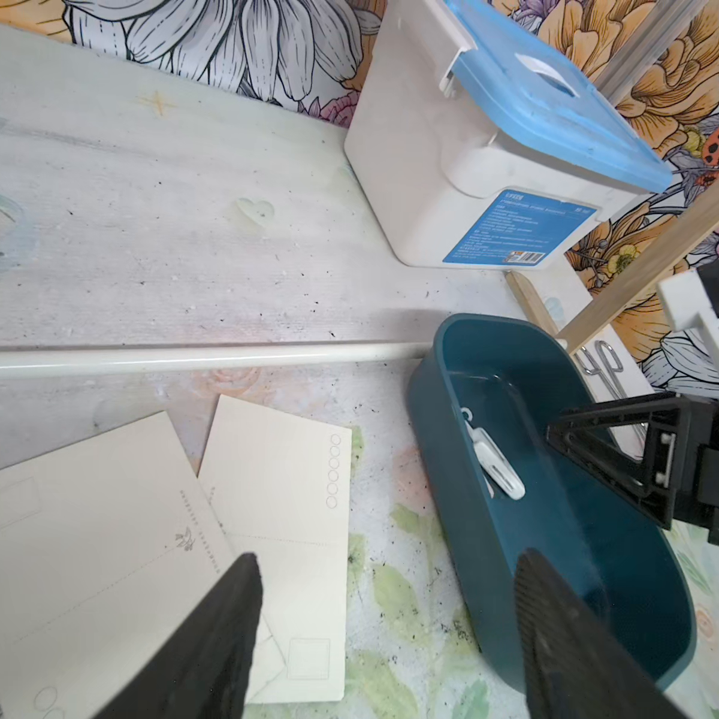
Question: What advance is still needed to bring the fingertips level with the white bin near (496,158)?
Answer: 0.294 m.

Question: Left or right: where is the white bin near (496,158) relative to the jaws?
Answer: I'd say right.

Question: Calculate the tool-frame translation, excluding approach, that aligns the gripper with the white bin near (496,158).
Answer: It's 0.083 m right and 0.069 m up in the gripper's frame.

